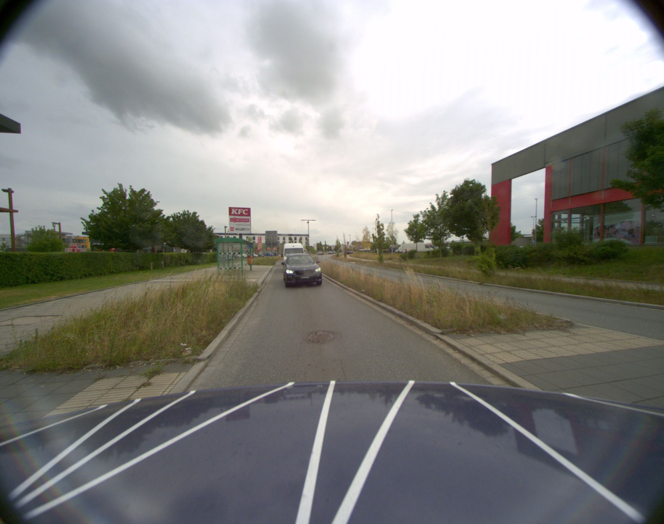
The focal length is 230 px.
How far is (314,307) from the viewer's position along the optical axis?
770 centimetres

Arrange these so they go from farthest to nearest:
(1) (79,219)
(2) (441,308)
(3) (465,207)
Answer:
(3) (465,207) > (1) (79,219) > (2) (441,308)

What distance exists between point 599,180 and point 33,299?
34.4 m

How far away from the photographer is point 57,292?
9130 millimetres

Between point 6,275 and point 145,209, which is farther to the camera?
point 145,209

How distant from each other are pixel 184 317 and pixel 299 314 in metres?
2.86

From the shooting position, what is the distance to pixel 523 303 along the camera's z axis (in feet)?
25.7

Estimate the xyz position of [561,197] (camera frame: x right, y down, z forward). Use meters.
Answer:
(21.12, -6.19, 21.57)

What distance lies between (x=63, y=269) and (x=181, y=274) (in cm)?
553

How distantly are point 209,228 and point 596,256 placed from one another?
3502cm

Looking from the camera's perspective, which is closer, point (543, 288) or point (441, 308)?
point (441, 308)

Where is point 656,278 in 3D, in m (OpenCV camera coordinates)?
(15.23, 0.67, 10.98)

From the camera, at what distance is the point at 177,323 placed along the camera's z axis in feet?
15.3

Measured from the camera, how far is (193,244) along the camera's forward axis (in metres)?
26.7

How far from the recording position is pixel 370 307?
7.23m

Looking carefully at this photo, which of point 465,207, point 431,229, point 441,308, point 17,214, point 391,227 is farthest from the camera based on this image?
point 391,227

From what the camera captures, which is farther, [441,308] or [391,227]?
[391,227]

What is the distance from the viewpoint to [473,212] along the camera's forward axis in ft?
67.2

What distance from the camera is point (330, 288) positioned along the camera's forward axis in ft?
37.0

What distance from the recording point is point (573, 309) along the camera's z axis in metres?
6.79

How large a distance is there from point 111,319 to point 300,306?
4645 millimetres

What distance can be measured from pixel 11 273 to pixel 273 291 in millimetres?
10213

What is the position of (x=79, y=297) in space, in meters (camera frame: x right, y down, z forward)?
(-8.98, 1.15, 8.23)
